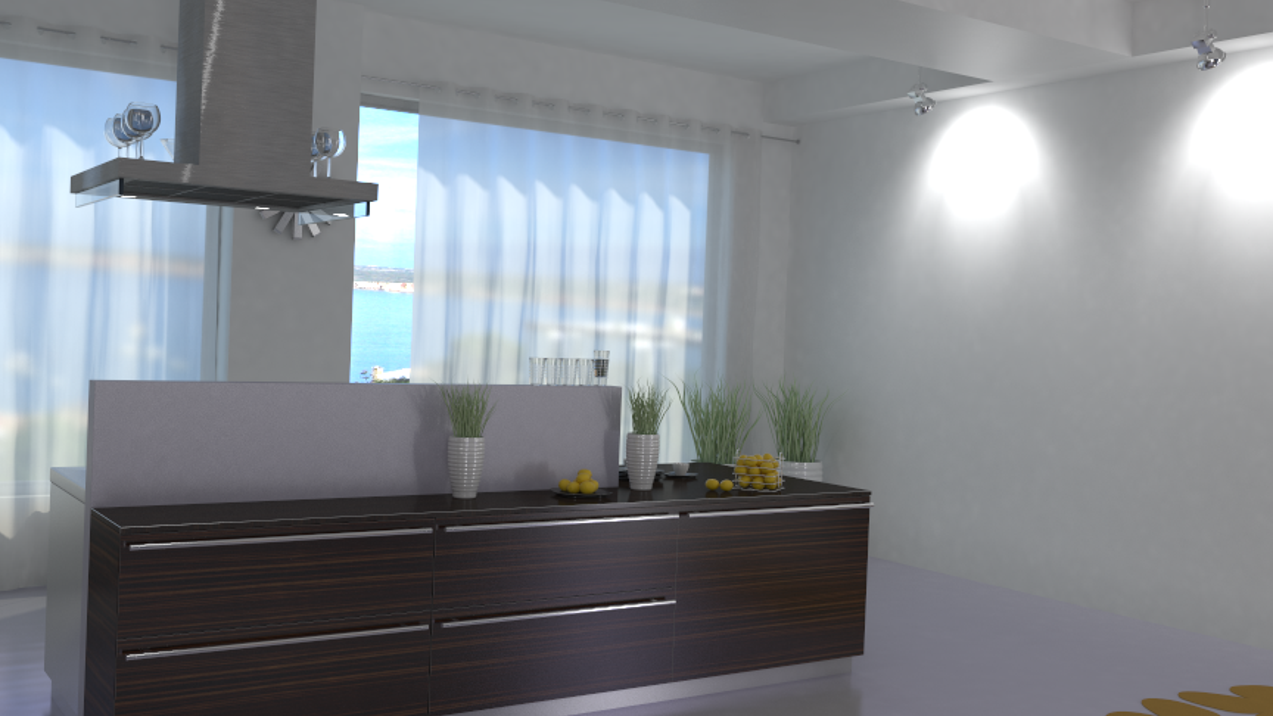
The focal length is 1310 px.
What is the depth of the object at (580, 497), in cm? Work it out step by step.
Edges: (552, 493), (617, 493)
Actual size ≈ 27.4 cm
Size in pixels = 617 - 552 = 65 px
Distance from the camera = focal length * actual size / size in pixels = 1310 * 27.4 / 65 = 552.2 cm
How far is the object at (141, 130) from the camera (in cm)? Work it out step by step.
Edges: (142, 103), (142, 157)
Actual size ≈ 20.3 cm
Size in pixels = 157 - 103 = 54 px
Distance from the camera = focal length * actual size / size in pixels = 1310 * 20.3 / 54 = 492.5 cm
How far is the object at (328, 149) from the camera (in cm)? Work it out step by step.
Edges: (317, 129), (317, 175)
Actual size ≈ 18.6 cm
Size in pixels = 175 - 129 = 46 px
Distance from the camera = focal length * actual size / size in pixels = 1310 * 18.6 / 46 = 529.7 cm
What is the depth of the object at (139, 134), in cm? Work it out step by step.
Edges: (140, 106), (141, 158)
Actual size ≈ 19.8 cm
Size in pixels = sqrt((141 - 140)^2 + (158 - 106)^2) = 52 px
Distance from the camera = focal length * actual size / size in pixels = 1310 * 19.8 / 52 = 498.8 cm
